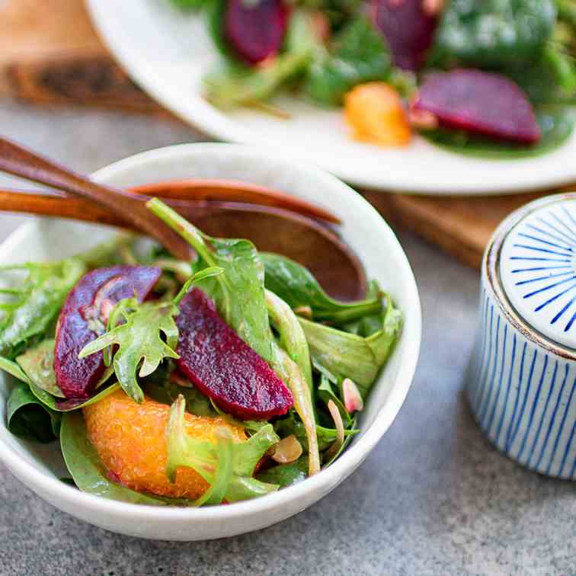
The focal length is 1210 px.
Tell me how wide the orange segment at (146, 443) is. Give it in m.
0.028 m

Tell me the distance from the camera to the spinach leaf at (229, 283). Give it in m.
0.407 m

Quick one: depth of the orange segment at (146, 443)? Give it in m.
0.374 m

